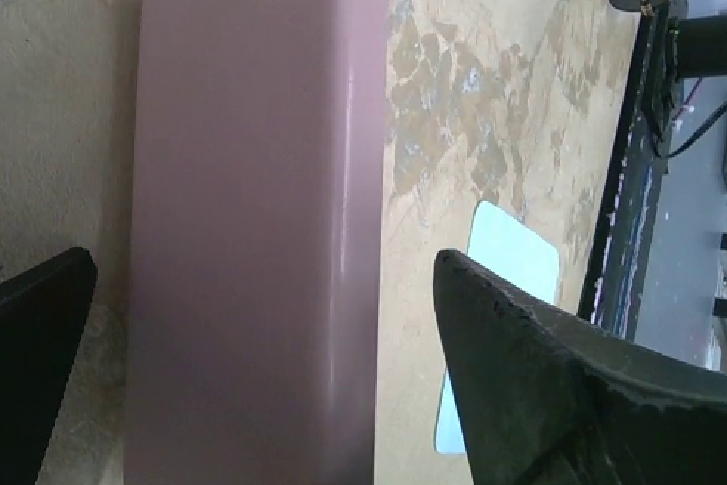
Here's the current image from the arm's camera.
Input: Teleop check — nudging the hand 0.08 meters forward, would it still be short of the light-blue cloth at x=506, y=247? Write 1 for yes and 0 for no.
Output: 1
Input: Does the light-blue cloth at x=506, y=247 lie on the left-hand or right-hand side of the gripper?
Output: right
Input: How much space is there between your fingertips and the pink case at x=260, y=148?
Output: It's 0.044 meters.
